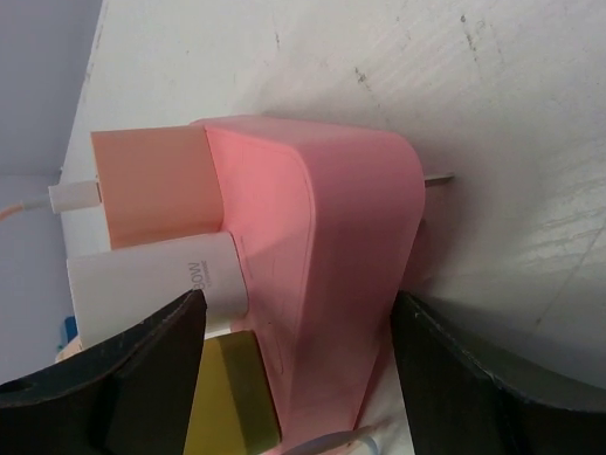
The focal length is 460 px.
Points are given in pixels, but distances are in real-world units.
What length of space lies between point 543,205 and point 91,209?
591 mm

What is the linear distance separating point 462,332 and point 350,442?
0.287 ft

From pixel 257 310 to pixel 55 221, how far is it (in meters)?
0.88

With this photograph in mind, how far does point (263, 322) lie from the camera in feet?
0.48

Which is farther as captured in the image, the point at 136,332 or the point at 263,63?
the point at 263,63

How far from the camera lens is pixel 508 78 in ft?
0.38

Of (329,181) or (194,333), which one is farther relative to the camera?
(194,333)

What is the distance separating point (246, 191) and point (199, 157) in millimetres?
39

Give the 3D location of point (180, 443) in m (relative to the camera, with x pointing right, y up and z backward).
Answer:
(-0.032, -0.057, -0.118)

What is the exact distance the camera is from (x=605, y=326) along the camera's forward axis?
100 millimetres

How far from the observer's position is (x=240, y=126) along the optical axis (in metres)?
0.16

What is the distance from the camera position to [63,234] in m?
0.85

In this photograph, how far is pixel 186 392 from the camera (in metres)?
0.12

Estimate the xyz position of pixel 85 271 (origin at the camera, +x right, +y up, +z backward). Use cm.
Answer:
(-7.0, -1.4, -14.6)

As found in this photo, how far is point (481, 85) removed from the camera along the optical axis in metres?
0.12

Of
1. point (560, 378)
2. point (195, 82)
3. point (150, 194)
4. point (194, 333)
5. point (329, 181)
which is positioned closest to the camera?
point (560, 378)

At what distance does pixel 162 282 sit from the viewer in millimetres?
152

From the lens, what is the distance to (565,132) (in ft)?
0.34

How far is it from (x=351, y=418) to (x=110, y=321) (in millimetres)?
89

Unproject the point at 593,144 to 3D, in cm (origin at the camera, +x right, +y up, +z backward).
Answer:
(6.3, 1.8, -10.0)

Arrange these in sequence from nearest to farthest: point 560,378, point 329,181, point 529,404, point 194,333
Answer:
point 529,404 → point 560,378 → point 329,181 → point 194,333

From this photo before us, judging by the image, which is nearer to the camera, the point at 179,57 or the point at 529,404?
the point at 529,404

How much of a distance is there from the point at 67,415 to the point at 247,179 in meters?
0.09
